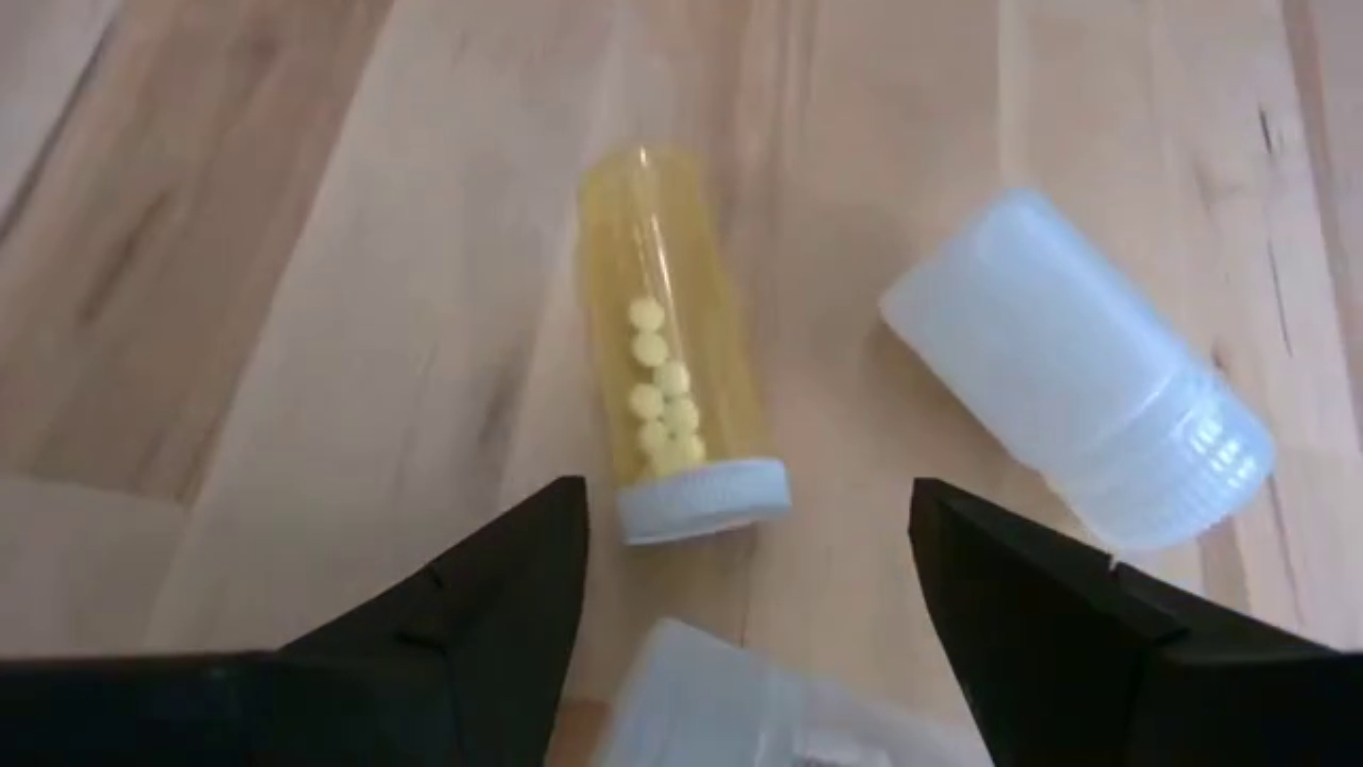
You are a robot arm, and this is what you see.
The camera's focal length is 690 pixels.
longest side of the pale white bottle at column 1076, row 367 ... 6 cm
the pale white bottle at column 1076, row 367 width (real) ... 3 cm
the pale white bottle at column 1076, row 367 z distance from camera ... 11 cm
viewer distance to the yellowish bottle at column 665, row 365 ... 11 cm
